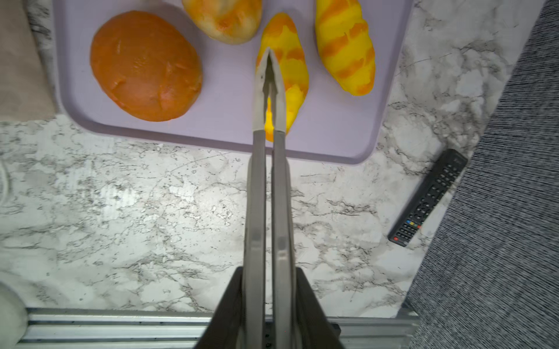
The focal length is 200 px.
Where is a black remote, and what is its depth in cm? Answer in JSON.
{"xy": [439, 179], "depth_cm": 32.2}
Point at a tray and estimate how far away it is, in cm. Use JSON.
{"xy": [336, 126], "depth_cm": 27.9}
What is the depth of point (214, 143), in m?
0.25
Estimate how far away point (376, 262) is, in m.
0.37
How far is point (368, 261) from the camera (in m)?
0.36
